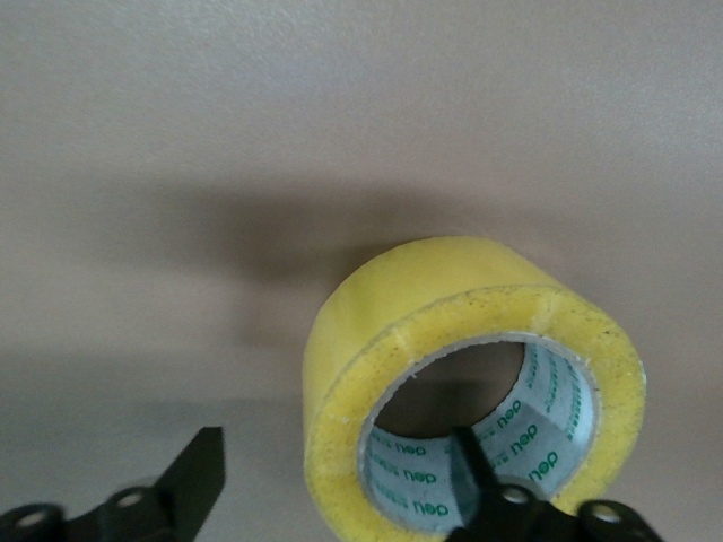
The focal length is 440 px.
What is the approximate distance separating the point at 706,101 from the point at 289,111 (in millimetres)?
142

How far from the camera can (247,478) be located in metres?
0.182

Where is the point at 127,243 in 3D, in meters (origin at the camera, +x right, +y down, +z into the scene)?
(-0.075, -0.010, 0.137)

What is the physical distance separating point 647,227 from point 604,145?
0.130ft

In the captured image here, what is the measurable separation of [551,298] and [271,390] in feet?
0.345

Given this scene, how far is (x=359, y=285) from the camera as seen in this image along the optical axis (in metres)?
0.145

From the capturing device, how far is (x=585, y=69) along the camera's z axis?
140mm

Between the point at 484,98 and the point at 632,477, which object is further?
the point at 632,477

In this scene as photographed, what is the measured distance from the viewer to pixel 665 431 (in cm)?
21.0

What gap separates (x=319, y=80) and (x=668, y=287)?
0.159m

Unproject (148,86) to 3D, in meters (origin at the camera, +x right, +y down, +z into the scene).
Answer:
(-0.060, -0.053, 0.121)

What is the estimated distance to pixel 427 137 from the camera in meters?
0.138

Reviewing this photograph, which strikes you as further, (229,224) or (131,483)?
(131,483)

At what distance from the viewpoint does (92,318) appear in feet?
0.476

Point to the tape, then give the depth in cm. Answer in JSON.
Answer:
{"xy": [435, 282], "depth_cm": 12.5}

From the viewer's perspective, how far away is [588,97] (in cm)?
14.3

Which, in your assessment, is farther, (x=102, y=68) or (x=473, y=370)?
(x=473, y=370)

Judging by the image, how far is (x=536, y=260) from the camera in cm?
16.5
